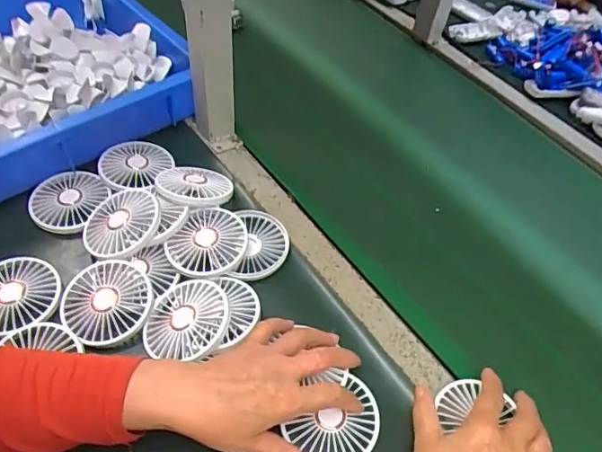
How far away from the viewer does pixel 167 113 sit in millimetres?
642

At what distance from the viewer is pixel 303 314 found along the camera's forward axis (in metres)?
0.510

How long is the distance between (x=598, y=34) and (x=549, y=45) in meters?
0.071

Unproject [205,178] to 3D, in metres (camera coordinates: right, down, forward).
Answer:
(-0.113, -0.056, 0.590)

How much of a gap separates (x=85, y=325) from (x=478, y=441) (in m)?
0.369

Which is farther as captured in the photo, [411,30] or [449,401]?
[411,30]

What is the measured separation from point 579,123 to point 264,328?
24.43 inches

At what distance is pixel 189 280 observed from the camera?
50.7cm

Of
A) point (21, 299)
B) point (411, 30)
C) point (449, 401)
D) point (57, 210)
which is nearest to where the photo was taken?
point (449, 401)

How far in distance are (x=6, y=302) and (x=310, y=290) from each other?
30.1 cm

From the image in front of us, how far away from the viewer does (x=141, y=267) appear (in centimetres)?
51.8

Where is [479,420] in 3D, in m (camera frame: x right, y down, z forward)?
(0.149, 0.162, 0.416)

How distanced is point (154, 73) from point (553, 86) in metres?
0.610

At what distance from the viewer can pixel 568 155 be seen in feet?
2.531

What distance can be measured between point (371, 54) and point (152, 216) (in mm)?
754

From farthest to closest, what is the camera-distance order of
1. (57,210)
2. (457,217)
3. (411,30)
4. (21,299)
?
(411,30)
(457,217)
(57,210)
(21,299)

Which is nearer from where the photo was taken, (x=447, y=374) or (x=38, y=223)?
(x=447, y=374)

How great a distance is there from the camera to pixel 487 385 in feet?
1.491

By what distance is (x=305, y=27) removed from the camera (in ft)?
4.188

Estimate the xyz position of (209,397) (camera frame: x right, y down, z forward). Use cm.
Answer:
(-6.9, 13.0, 37.9)

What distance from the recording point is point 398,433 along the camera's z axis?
44.4 centimetres

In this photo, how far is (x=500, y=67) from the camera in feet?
2.791

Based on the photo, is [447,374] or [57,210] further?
[57,210]
